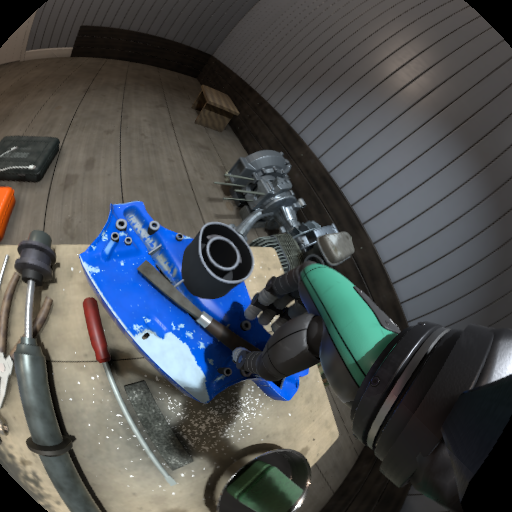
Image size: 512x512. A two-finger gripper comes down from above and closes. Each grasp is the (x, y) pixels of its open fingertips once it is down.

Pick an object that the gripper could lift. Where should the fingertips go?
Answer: [[101, 382], [120, 375]]

